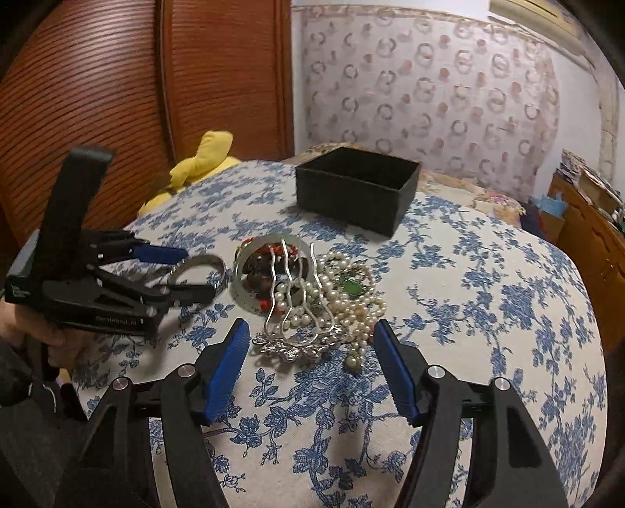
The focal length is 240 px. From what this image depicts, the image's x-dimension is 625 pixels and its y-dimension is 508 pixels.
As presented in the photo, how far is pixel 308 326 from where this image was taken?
17.5cm

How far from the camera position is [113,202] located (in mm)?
613

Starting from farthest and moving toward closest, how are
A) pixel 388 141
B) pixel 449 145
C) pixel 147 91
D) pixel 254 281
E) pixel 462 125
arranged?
pixel 388 141 > pixel 449 145 > pixel 462 125 > pixel 147 91 > pixel 254 281

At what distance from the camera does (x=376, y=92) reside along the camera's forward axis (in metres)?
1.613

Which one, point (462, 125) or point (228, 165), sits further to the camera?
point (462, 125)

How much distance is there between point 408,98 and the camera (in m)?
1.523

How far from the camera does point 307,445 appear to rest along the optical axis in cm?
10.9

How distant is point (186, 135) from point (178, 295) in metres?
0.886

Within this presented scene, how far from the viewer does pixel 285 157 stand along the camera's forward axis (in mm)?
1389

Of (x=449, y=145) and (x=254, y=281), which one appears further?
(x=449, y=145)

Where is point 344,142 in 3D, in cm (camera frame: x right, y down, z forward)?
(30.8, -114.4, 205.0)

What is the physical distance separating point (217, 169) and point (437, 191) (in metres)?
0.985

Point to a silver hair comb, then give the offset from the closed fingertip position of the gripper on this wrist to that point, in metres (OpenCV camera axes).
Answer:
(297, 313), offset (-0.012, 0.000, 0.047)

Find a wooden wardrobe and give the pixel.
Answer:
(117, 98)

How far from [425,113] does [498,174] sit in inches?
31.48

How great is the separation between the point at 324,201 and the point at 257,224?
0.277 feet

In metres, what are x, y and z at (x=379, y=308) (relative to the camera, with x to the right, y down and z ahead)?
(0.053, 0.034, 0.179)

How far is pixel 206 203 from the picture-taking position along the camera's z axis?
33.4 cm

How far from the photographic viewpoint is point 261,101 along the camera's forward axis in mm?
1028
